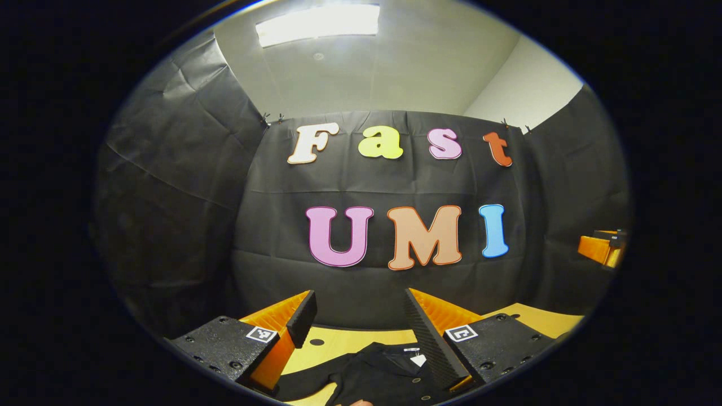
Query: Find out if the spot at (257, 123) is farther than 70 inches from the camera
Result: no
Query: Find out if the spot at (388, 334) is farther than 10 inches from the camera
Result: yes
Query: Find out if the spot at (481, 171) is farther than 14 inches from the camera
Result: yes
Query: Find out if the spot at (328, 125) is farther than 20 inches from the camera
Result: yes
Query: Find out if the spot at (273, 95) is farther than 40 inches from the camera
Result: yes
Query: Find out if the spot at (442, 308) is farther than 10 inches from the camera
Result: no
